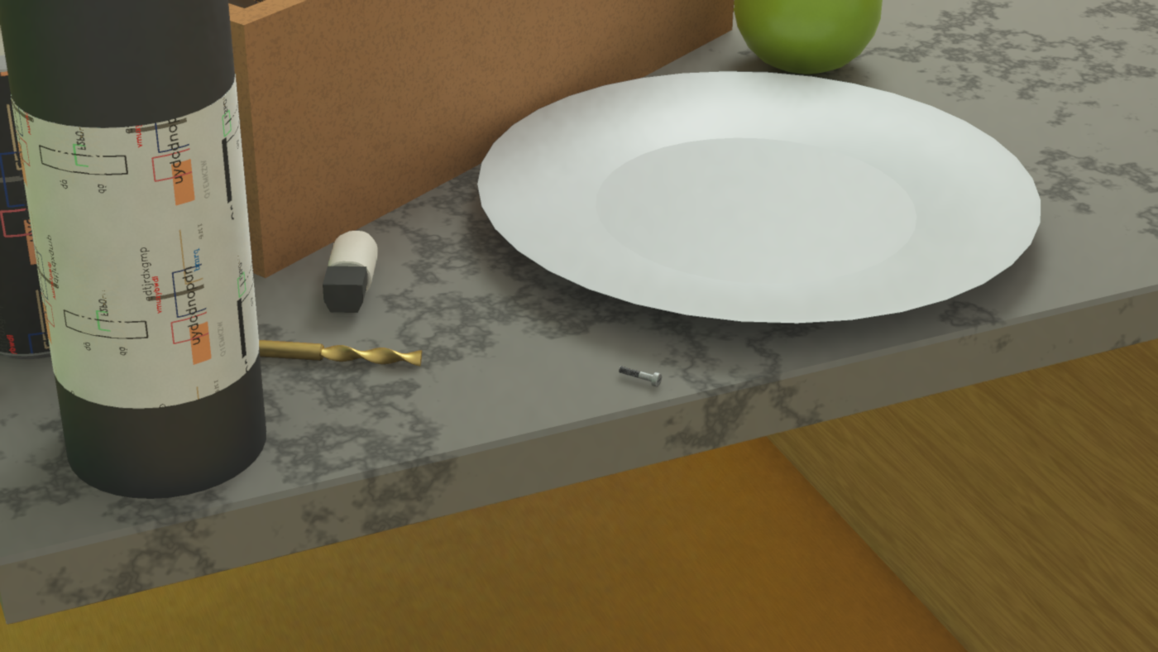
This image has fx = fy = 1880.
The plug at (349, 271) sits 814 millimeters from the camera.
Between the bolt at (642, 375) and the plate at (759, 197), the one more in the foreground is the bolt.
The distance from the camera to the point at (1117, 472) is 1568 millimeters.
Measured from the camera, the point at (764, 56) is 1029 millimeters away.
